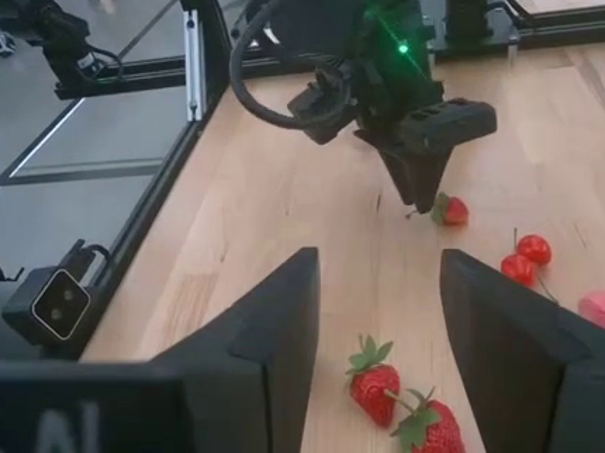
Mirror this picture across its vertical midline: is the pink ball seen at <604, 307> now right or left of centre?
left
Making a two-panel strip of the pink ball and the strawberry seen at <373, 383> arranged as they are in the photo, which panel goes on the left, the strawberry seen at <373, 383> or the pink ball?
the strawberry
